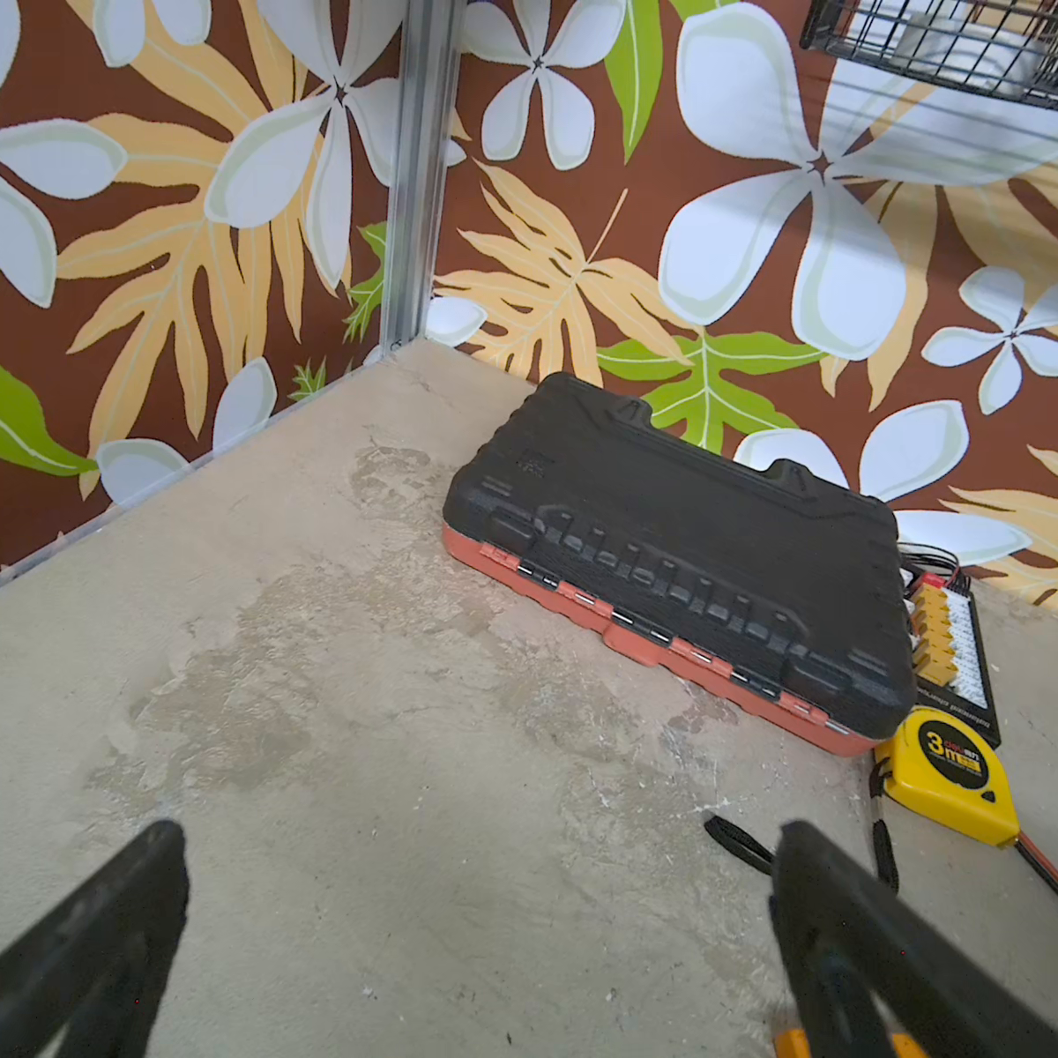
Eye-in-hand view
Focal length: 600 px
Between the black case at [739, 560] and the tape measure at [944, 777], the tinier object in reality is the tape measure.
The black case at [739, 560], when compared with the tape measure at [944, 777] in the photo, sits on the left.
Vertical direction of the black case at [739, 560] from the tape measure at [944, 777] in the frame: up
